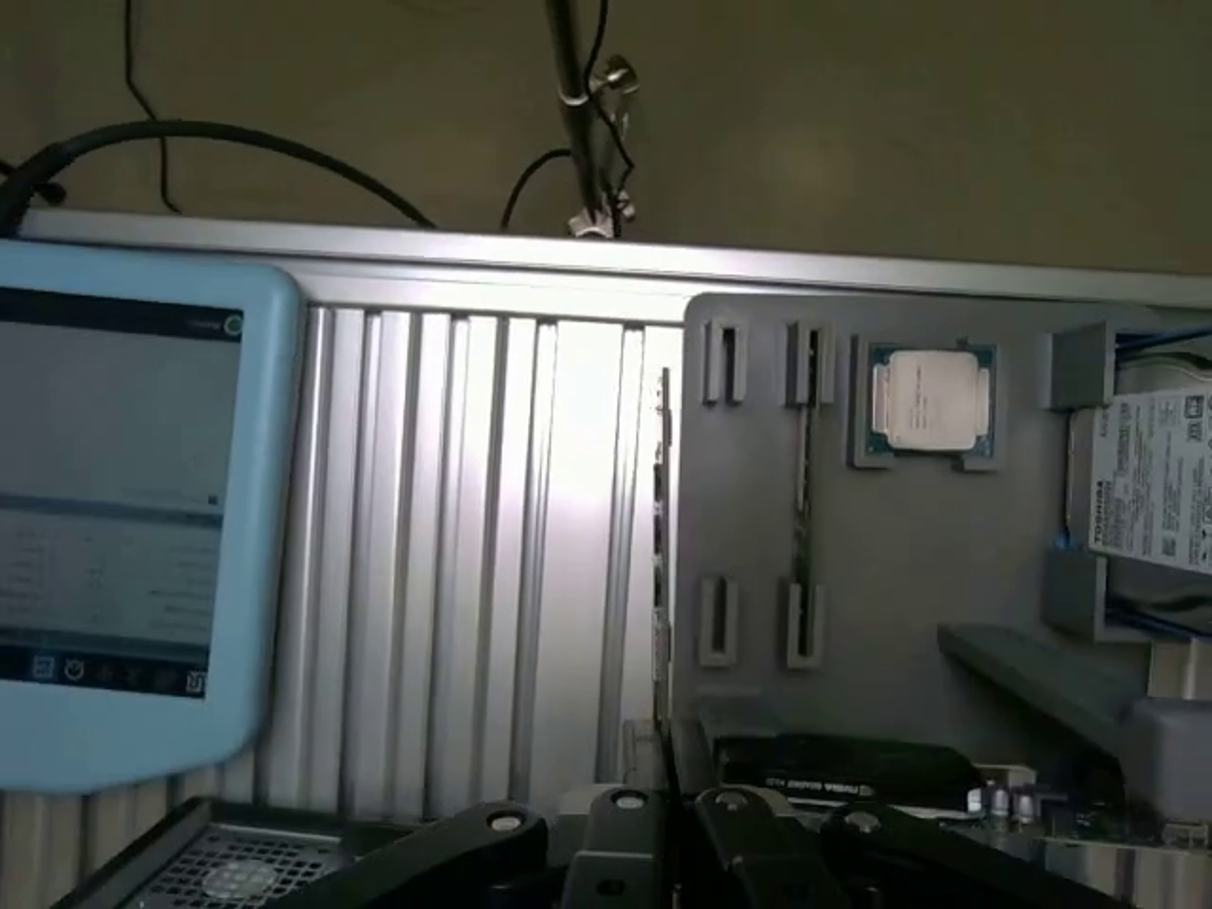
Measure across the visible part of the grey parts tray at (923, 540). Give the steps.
Physical size ≈ 16.7 cm
Opposite edges: (679, 515), (1056, 533)
Size in pixels = √((1056 - 679)² + (533 - 515)²) = 377 px
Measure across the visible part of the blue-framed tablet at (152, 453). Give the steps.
Physical size ≈ 21.6 cm
Opposite edges: (152, 254), (152, 775)
Size in pixels = 775 - 254 = 521 px
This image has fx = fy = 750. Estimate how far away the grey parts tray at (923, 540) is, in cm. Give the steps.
Distance = focal length × physical size / size in pixels = 750 × 16.7 / 377 = 33.2 cm
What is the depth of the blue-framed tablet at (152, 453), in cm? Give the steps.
Distance = focal length × physical size / size in pixels = 750 × 21.6 / 521 = 31.1 cm
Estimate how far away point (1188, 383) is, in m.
0.254
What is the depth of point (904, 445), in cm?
31.6
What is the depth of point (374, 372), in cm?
34.2
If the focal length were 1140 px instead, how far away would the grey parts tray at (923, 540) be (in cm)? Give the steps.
Distance = focal length × physical size / size in pixels = 1140 × 16.7 / 377 = 50.5 cm
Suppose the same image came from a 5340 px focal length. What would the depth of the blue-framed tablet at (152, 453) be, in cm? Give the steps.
Distance = focal length × physical size / size in pixels = 5340 × 21.6 / 521 = 221.4 cm
